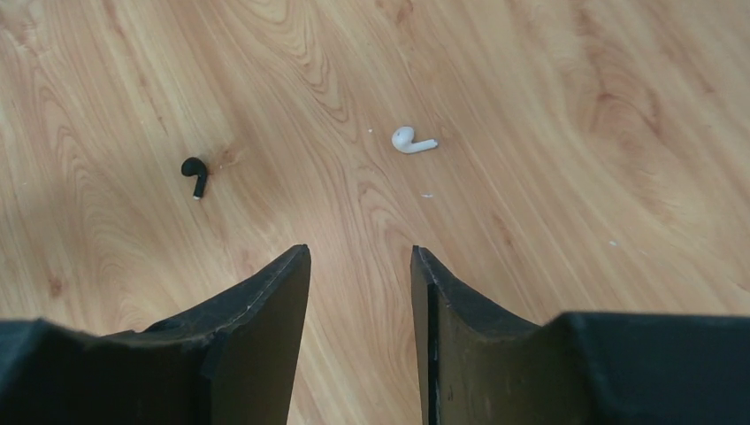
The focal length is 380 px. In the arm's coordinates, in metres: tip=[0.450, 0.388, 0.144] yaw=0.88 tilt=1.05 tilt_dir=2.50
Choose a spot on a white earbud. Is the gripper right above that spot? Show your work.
White earbud: pixel (401, 139)
Spot straight below the gripper: (381, 264)
Offset right in the picture ≈ 0.017 m
Offset up in the picture ≈ 0.086 m
Picture right, in the arm's axes = (cos(yaw), sin(yaw)) = (cos(0.88), sin(0.88)) = (0.637, 0.771)
Picture up, in the arm's axes = (-sin(yaw), cos(yaw)) = (-0.771, 0.637)
Move = offset right · picture right + offset up · picture up = 0.017 · (0.637, 0.771) + 0.086 · (-0.771, 0.637) = (-0.055, 0.068) m
Target = tip + move = (0.450, 0.388) + (-0.055, 0.068) = (0.395, 0.456) m
Distance to move = √((-0.055)² + 0.068²) = 0.087 m
Lined up (within 0.02 m)? 0.087 ≥ 0.02, so no
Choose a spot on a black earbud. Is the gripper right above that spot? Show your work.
Black earbud: pixel (194, 167)
Spot straight below the gripper: (381, 264)
Offset right in the picture ≈ -0.141 m
Offset up in the picture ≈ 0.074 m
Picture right, in the arm's axes = (cos(yaw), sin(yaw)) = (cos(0.88), sin(0.88)) = (0.637, 0.771)
Picture up, in the arm's axes = (-sin(yaw), cos(yaw)) = (-0.771, 0.637)
Move = offset right · picture right + offset up · picture up = -0.141 · (0.637, 0.771) + 0.074 · (-0.771, 0.637) = (-0.147, -0.062) m
Target = tip + move = (0.450, 0.388) + (-0.147, -0.062) = (0.303, 0.326) m
Distance to move = √((-0.147)² + (-0.062)²) = 0.160 m
Lined up (within 0.02 m)? 0.160 ≥ 0.02, so no
